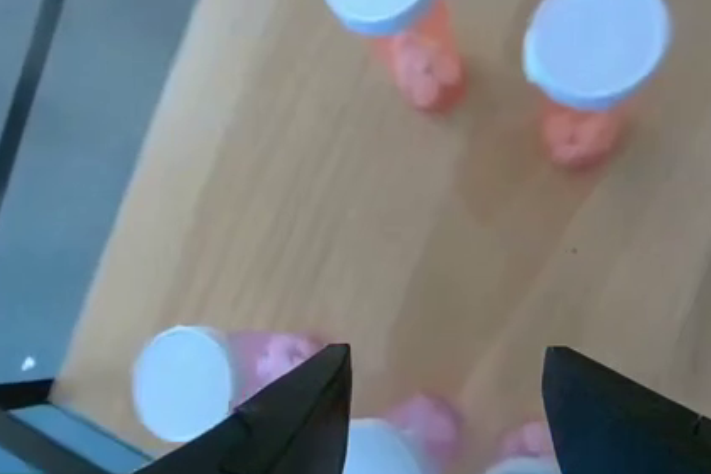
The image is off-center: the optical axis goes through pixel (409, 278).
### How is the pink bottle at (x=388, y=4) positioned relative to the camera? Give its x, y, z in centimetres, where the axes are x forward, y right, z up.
[12.2, -0.4, 6.1]

